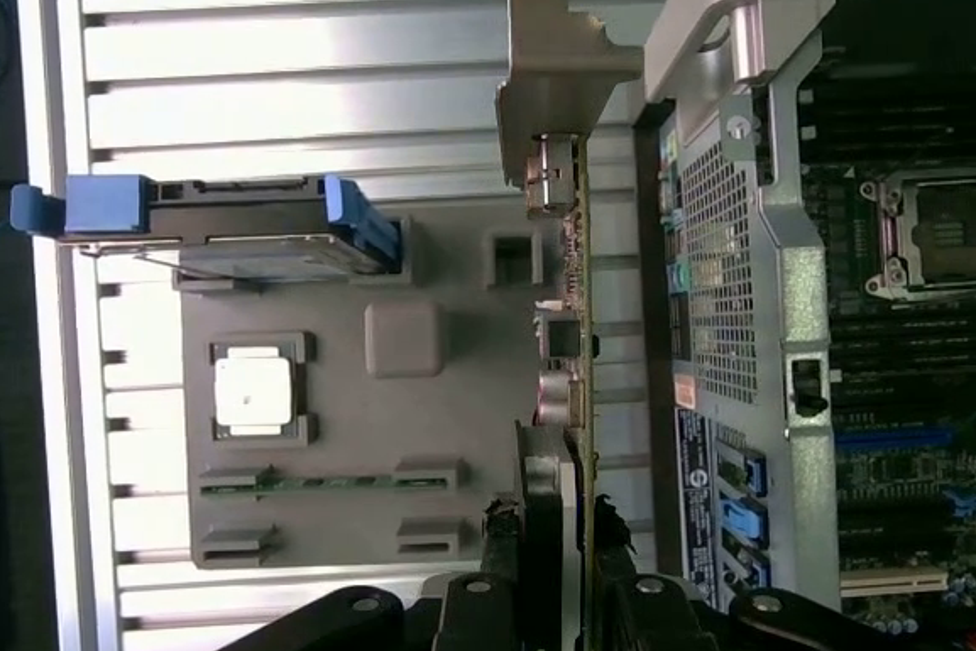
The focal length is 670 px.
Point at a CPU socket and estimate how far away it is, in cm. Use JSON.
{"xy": [949, 218], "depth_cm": 38.0}
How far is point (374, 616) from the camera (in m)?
0.095
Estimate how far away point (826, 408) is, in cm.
23.1
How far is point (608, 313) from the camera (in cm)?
39.9
